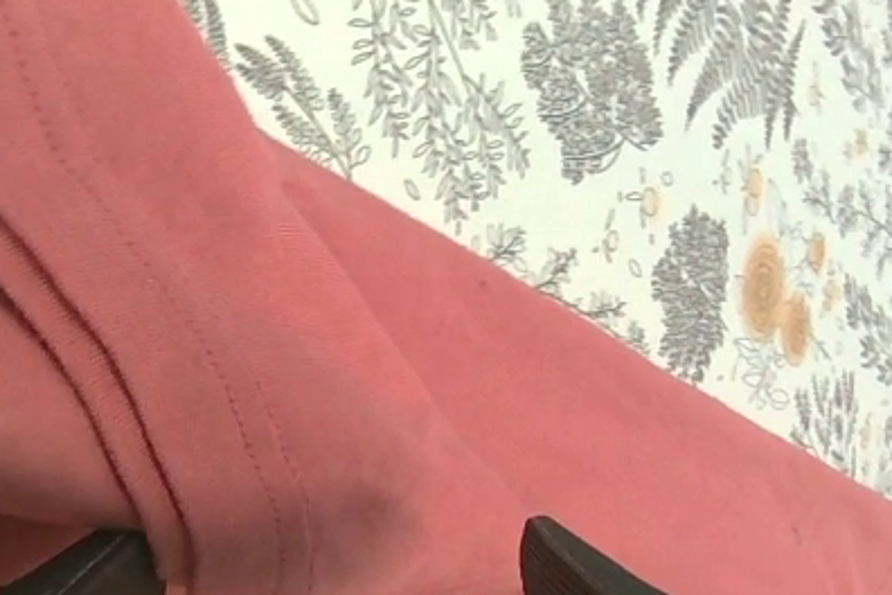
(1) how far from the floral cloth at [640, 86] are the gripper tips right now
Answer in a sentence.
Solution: The Euclidean distance from the gripper fingertips to the floral cloth is 198 mm.
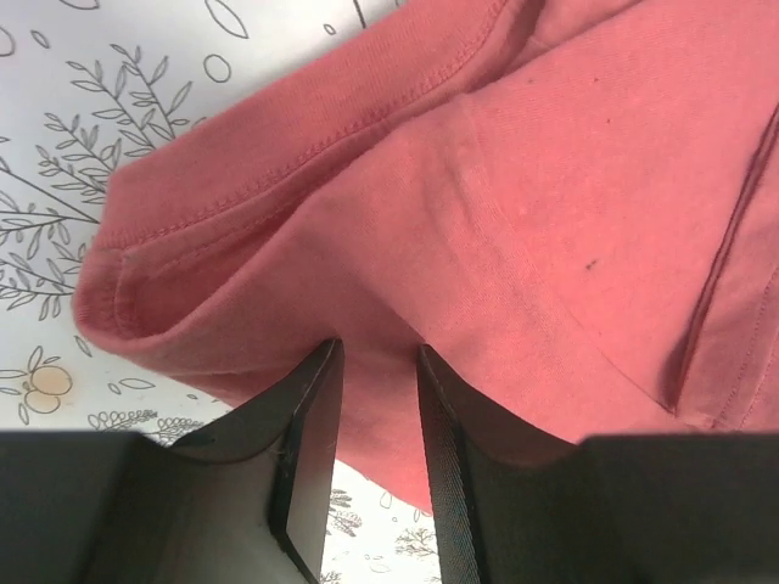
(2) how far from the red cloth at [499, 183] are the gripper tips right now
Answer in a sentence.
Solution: The Euclidean distance from the gripper fingertips to the red cloth is 63 mm.
